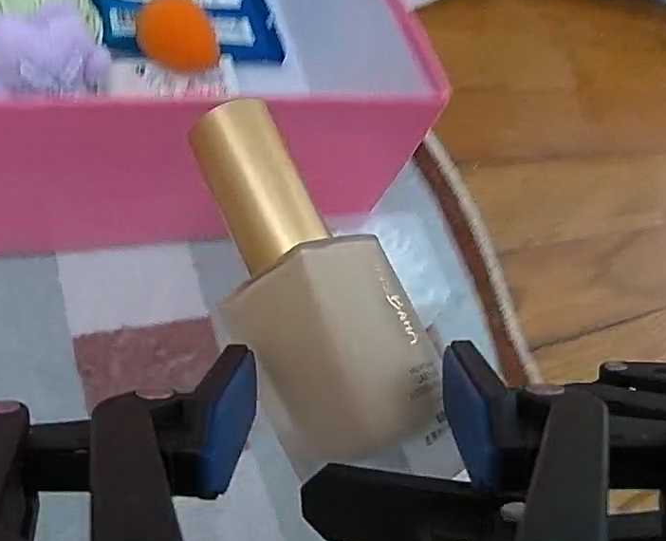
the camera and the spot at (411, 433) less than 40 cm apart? yes
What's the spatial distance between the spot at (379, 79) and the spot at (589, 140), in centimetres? roughly 25.8 cm
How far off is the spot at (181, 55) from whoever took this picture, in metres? roughly 0.369 m
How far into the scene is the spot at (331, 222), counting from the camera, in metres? roughly 0.376 m
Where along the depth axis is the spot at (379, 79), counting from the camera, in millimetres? roughly 364 mm
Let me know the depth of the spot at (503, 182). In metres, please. roughly 0.476 m
